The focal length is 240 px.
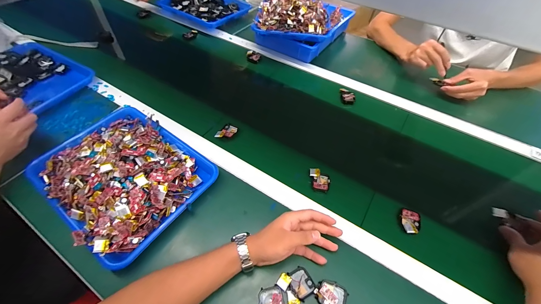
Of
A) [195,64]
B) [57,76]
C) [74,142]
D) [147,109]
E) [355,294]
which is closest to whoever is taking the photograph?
[355,294]

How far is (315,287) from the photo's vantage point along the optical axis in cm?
38.7

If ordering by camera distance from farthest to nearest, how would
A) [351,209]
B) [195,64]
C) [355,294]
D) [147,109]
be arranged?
[195,64] > [147,109] > [351,209] > [355,294]

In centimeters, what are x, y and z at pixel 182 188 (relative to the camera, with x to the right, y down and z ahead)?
(-17.6, 7.3, 47.6)

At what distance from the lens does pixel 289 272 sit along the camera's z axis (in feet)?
1.31

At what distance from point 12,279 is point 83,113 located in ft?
1.29

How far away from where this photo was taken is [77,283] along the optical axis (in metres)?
0.62

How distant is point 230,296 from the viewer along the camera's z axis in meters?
0.37

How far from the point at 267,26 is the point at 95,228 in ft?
2.16

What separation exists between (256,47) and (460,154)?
73.6 cm

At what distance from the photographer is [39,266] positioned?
0.55 m

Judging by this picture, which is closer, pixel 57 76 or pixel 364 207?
pixel 364 207

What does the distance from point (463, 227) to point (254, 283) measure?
76.7cm

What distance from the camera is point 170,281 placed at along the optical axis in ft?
1.11

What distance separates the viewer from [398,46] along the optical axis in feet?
2.55

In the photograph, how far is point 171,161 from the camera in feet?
1.64

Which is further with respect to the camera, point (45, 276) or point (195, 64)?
point (195, 64)

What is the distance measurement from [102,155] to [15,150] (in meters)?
0.18

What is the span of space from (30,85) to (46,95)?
0.154 feet

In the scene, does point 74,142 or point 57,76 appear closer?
point 74,142

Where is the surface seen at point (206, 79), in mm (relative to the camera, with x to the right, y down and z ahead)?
(-280, -318, 1034)

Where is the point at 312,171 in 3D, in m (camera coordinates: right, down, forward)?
(0.092, 0.043, 0.514)

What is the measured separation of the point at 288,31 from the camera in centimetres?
71.8
